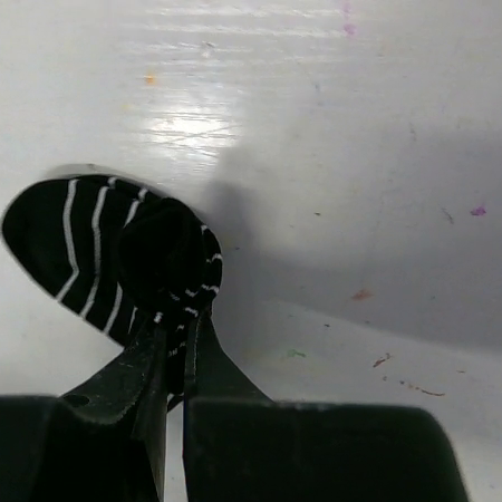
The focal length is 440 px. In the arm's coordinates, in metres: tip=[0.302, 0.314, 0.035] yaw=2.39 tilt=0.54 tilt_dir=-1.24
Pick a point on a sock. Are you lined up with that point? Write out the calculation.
Sock: pixel (125, 256)
Spot straight below the gripper: (211, 284)
Error right in the image ≈ -0.017 m
Error up in the image ≈ 0.024 m
Image right, in the arm's axes = (cos(yaw), sin(yaw)) = (cos(2.39), sin(2.39)) = (-0.731, 0.683)
Image up, in the arm's axes = (-sin(yaw), cos(yaw)) = (-0.683, -0.731)
Move = error right × image right + error up × image up = -0.017 × (-0.731, 0.683) + 0.024 × (-0.683, -0.731) = (-0.004, -0.029) m
Target = tip + move = (0.302, 0.314) + (-0.004, -0.029) = (0.298, 0.285) m
Distance to move = √((-0.004)² + (-0.029)²) = 0.029 m
Lined up (within 0.02 m)? 0.029 ≥ 0.02, so no
